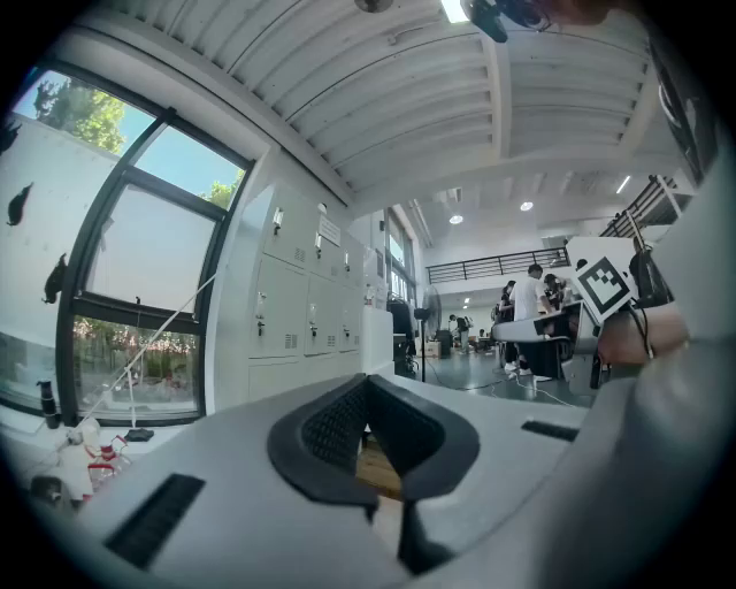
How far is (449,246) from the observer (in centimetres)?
610.4

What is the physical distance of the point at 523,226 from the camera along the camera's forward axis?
450.8 cm

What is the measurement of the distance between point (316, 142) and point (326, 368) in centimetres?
211.5

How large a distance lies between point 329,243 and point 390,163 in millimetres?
1436

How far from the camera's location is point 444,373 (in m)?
2.920

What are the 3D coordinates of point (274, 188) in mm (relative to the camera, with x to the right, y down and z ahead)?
(-489, -538, 766)

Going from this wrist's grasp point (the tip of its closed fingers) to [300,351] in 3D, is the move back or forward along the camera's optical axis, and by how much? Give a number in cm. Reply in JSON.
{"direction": "forward", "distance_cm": 70.1}

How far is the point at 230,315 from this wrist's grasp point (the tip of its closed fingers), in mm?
872

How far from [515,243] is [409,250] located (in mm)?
3788

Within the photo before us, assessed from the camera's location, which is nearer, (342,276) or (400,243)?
(342,276)

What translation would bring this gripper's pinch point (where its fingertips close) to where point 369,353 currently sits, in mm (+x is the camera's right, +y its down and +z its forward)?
(7, 442, 1208)

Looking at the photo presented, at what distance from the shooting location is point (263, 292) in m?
0.686

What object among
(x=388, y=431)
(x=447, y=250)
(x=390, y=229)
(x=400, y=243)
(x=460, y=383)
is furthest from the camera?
(x=447, y=250)

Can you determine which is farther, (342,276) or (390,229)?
(390,229)

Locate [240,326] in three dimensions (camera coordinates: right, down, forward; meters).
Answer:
(-0.513, 0.143, 0.605)

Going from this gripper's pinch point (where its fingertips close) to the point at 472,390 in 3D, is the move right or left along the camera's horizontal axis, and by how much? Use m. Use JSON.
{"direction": "right", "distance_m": 1.389}

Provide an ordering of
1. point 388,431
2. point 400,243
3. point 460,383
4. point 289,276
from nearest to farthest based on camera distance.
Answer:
point 388,431 < point 289,276 < point 460,383 < point 400,243

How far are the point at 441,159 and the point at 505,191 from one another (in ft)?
14.027

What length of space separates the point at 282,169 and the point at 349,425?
1907mm

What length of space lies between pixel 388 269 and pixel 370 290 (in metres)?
2.284

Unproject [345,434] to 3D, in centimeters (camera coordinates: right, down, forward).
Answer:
(-1.2, 7.6, 7.7)

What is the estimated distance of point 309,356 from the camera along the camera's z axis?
2.816 ft

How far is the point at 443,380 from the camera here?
98.94 inches

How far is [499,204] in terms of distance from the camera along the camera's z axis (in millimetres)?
4507

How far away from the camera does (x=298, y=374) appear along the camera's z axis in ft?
2.540

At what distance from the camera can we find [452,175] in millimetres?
1557
